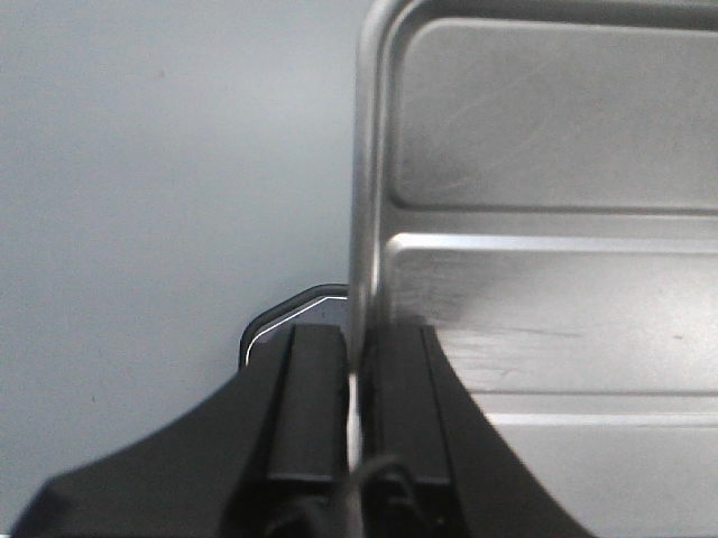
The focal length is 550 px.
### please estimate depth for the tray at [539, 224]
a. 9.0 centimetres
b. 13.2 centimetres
b

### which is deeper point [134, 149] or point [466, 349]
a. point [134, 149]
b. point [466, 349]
a

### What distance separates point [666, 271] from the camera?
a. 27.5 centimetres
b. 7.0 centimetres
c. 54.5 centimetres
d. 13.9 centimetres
d

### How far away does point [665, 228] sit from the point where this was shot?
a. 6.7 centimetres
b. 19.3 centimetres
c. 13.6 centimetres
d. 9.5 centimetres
c

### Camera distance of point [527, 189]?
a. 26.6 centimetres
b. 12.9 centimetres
b

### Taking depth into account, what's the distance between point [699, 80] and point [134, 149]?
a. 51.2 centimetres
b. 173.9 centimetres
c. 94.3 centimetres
c

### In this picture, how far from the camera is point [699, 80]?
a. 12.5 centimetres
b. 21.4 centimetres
a

